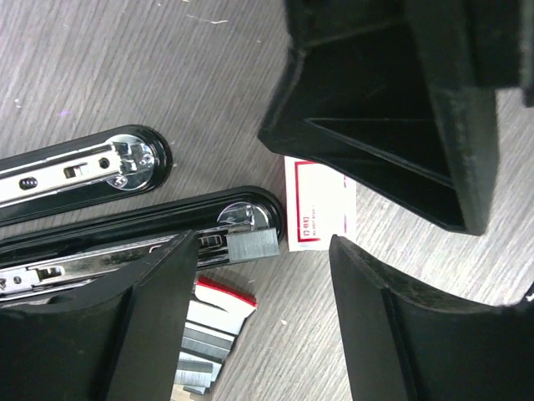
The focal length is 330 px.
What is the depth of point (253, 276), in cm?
19.2
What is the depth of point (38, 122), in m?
0.170
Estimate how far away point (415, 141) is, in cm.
7.3
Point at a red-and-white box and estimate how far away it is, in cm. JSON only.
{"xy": [320, 209], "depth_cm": 17.0}
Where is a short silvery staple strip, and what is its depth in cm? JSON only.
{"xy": [253, 244], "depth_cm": 15.8}
